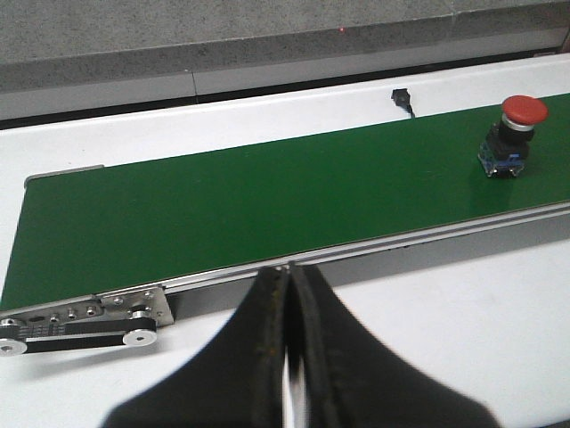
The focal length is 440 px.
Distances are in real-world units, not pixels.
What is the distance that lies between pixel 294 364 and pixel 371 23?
56.7cm

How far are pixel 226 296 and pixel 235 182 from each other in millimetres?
113

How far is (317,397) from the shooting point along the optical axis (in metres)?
0.07

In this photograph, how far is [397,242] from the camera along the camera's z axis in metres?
0.40

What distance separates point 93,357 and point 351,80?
50.0 cm

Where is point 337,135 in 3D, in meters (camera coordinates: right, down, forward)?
(0.057, -0.065, 0.480)

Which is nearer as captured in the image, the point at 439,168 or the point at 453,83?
the point at 439,168

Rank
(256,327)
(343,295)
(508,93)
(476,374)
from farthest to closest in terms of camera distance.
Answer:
(508,93) > (343,295) > (476,374) > (256,327)

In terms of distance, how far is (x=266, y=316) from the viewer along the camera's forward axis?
0.286ft

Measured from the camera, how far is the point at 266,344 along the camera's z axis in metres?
0.08

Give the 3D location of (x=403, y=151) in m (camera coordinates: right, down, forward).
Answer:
(0.123, -0.045, 0.460)

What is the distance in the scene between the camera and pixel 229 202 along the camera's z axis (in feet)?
1.38

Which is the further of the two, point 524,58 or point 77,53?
point 524,58

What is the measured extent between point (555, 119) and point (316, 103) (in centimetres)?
29.6

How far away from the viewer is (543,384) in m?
0.37

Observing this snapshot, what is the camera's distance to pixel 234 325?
0.09 metres

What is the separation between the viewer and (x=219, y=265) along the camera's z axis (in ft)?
1.22

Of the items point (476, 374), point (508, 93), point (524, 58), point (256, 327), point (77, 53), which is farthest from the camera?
point (524, 58)

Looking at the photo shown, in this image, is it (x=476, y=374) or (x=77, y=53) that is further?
(x=77, y=53)

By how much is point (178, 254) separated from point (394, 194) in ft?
0.68

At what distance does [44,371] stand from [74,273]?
0.312 feet

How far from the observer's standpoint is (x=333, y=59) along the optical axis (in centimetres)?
62.7

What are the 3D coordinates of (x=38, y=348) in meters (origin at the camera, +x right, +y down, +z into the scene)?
(-0.199, 0.124, 0.354)
